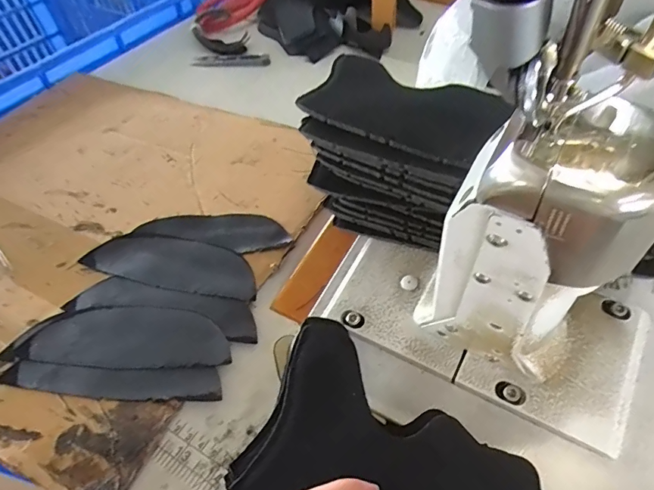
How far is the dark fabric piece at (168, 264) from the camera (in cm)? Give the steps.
Opposite edges: (83, 255), (255, 285)
Real size ≈ 14.0 cm
Apparent size = √((255 - 83)² + (285 - 255)²) = 175 px
Focal length ≈ 440 px
Distance from the camera = focal length × real size / apparent size = 440 × 14.0 / 175 = 35.2 cm
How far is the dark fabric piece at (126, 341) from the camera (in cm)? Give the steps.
Opposite edges: (28, 341), (229, 341)
Real size ≈ 14.3 cm
Apparent size = 229 - 28 = 201 px
Distance from the camera = focal length × real size / apparent size = 440 × 14.3 / 201 = 31.3 cm
